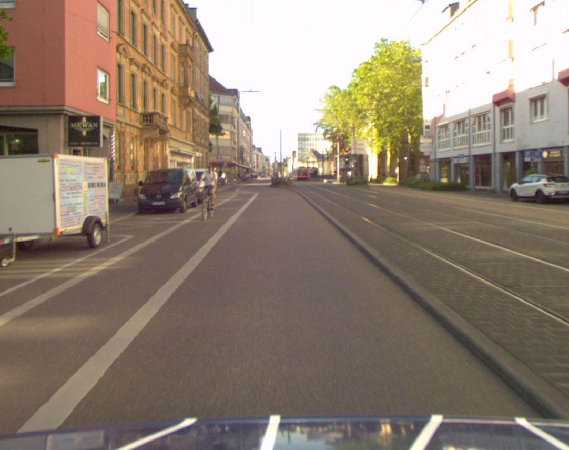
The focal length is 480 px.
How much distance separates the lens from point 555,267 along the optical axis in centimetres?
986

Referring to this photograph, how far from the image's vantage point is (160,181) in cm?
2100

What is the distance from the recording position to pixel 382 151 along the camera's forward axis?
2422 inches

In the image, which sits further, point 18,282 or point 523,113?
point 523,113

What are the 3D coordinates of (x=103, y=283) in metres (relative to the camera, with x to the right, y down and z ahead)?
(-2.91, 0.91, 7.72)

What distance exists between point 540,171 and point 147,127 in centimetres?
2451

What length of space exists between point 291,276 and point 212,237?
4014mm

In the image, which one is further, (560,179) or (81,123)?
(560,179)

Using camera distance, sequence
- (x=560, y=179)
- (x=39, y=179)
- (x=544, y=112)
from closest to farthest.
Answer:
(x=39, y=179), (x=544, y=112), (x=560, y=179)

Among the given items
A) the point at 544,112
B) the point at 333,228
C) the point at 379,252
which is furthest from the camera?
the point at 544,112

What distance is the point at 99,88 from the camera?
21.3 metres

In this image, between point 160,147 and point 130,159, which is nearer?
point 130,159

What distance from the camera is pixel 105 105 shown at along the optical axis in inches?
860

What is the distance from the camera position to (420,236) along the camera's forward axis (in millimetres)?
14736

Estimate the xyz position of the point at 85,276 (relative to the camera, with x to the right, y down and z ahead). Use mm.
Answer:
(-3482, 867, 8399)

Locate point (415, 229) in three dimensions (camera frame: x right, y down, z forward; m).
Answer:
(4.43, 0.10, 16.63)

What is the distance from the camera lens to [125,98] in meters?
25.5

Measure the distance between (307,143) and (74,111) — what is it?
3786cm

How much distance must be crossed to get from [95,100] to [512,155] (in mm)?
27510

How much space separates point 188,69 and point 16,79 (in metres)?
23.6

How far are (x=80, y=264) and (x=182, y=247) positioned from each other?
243 centimetres

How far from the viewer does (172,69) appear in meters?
36.7

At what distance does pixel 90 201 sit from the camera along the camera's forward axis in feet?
35.0
